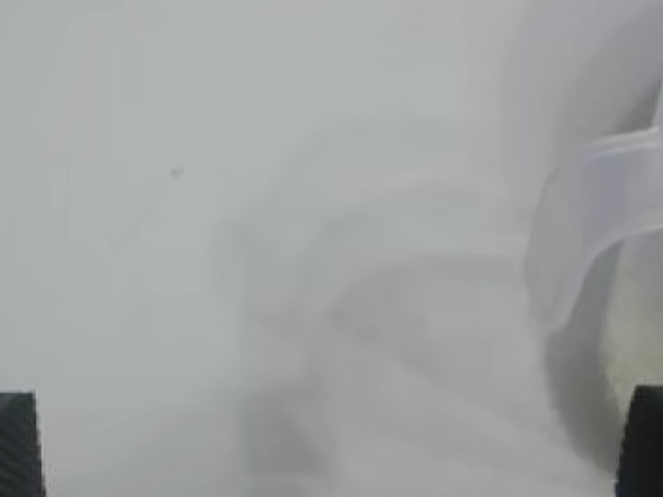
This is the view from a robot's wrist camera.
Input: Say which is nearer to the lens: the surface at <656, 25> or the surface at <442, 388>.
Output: the surface at <442, 388>
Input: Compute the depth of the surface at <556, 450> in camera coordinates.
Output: 20.6 cm
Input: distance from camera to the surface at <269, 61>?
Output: 28.1 cm
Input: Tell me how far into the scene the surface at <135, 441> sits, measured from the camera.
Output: 20.9 cm
